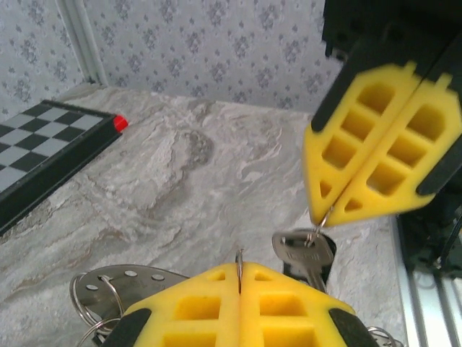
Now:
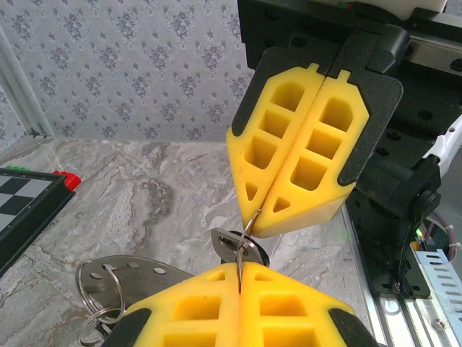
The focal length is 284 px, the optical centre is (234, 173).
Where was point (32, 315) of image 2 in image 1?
[75, 228]
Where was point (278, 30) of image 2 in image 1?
moved
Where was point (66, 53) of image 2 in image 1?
[128, 3]
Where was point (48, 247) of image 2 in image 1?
[93, 176]
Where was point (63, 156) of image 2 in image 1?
[114, 102]
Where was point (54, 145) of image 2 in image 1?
[107, 92]
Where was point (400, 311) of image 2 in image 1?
[434, 287]
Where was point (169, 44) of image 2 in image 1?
[227, 0]
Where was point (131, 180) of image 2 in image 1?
[174, 129]
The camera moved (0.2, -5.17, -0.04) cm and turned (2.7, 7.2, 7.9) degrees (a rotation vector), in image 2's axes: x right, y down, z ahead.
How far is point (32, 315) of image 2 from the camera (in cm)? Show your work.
Match in image 1: (75, 228)
Lens distortion: small
With the camera's turn undone = (75, 228) rotated by (-2.7, -7.2, -7.9) degrees = (33, 273)
Parallax in y = 273 - 315 = -42 px
Pixels from centre = 273 - 173 = 100 px
Depth = (focal length * move down - pixels from centre * move ahead) / parallax = (284 * (-5.17) - 100 * (-0.04)) / (-42) = (-1468.28 - (-4)) / (-42) = -1464.28 / (-42) = 34.9 cm
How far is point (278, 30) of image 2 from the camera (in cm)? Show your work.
Match in image 1: it moved, so can't triangulate
Depth: about 12.2 cm
